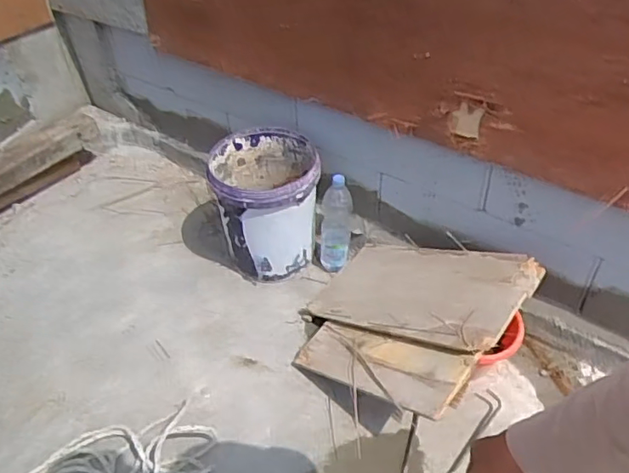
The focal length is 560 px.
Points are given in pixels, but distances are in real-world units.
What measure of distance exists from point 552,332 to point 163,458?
961 millimetres

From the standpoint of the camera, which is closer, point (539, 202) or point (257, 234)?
point (539, 202)

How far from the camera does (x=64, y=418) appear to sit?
131.1 cm

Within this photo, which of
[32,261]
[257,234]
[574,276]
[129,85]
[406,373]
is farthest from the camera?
[129,85]

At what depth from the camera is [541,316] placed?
1387 millimetres

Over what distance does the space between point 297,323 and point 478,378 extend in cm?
47.4

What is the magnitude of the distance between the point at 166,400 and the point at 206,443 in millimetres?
166

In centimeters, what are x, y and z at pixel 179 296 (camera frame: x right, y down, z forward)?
(-37.8, 16.8, 157.1)

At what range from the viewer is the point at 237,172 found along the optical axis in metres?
1.584

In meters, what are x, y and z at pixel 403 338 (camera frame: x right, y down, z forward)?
(0.200, 0.228, 1.258)

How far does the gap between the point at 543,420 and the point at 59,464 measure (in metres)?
1.091

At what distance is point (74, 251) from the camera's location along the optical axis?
1.686m

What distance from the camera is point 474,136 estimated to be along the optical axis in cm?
123.8

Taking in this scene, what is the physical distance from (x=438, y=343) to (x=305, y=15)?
797 mm

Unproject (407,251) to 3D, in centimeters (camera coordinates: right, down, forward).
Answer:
(24.9, 4.0, 149.9)

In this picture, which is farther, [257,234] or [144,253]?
[144,253]

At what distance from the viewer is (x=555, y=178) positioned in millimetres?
1188

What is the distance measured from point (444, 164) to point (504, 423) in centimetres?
61.9

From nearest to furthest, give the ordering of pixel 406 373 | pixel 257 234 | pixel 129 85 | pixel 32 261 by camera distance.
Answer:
1. pixel 406 373
2. pixel 257 234
3. pixel 32 261
4. pixel 129 85

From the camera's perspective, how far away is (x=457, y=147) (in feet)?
4.237

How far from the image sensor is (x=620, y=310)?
1281 mm

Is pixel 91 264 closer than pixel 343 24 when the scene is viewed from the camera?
No

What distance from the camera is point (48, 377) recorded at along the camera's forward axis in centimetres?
137.3
